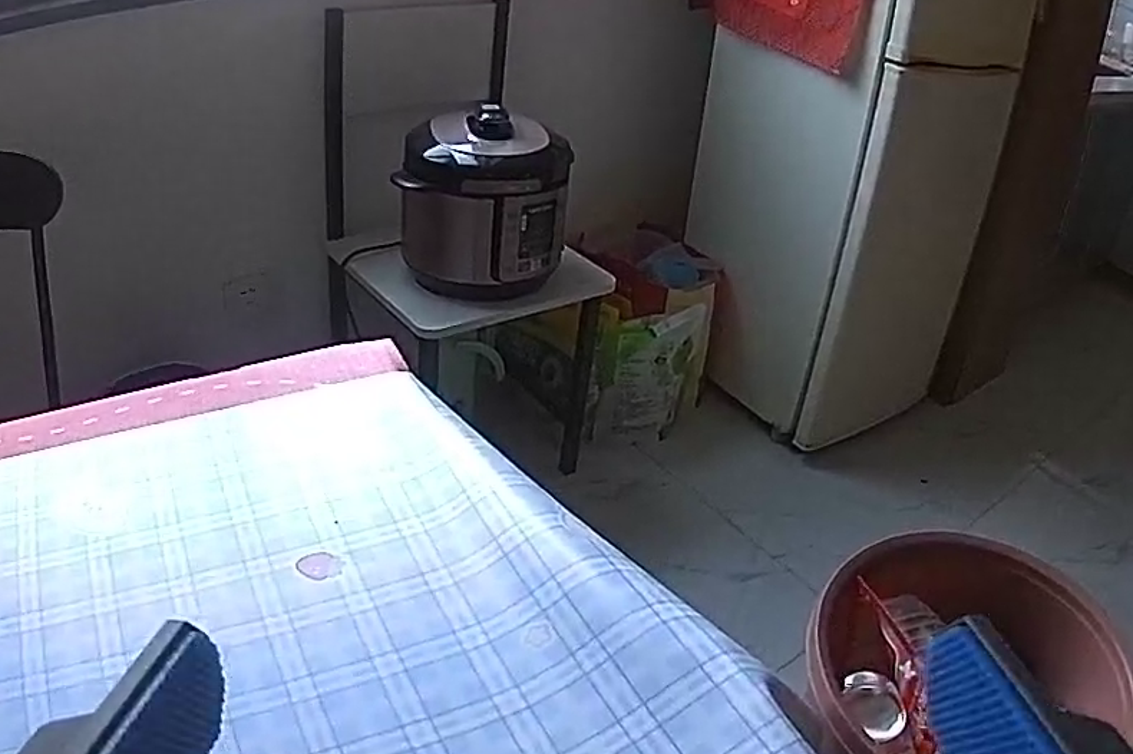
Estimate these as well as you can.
Relative to the cooker, tell me if the fridge at pixel [844, 194] is right or left in the image. Right
one word, left or right: which side of the brown pot at pixel [1066, 641] is the cooker on in the picture? Left
Would the gripper, opening to 50 cm, be wide enough for the cooker? Yep
